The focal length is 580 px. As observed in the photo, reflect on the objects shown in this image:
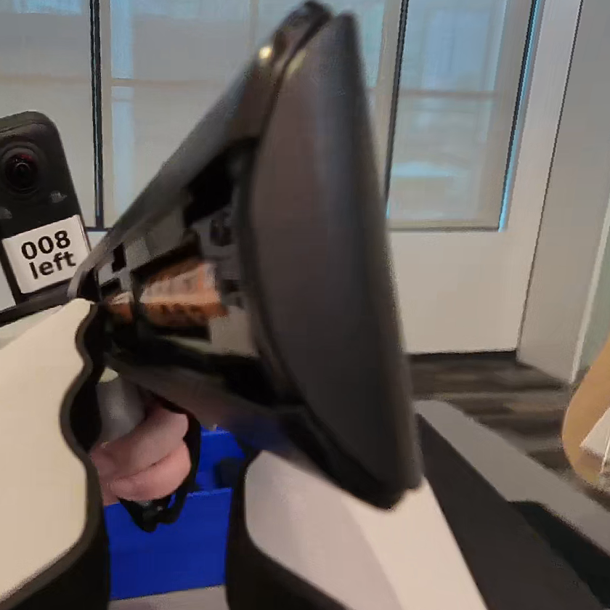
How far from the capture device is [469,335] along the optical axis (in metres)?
3.731

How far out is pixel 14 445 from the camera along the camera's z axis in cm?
7.9

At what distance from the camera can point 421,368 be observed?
11.565 feet

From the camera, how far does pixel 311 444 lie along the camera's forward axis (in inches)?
2.34

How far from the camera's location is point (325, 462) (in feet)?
0.196

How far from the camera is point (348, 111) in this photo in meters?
0.054

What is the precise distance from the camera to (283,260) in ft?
0.170

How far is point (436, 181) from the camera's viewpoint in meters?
3.528

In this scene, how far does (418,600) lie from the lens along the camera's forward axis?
0.226 ft
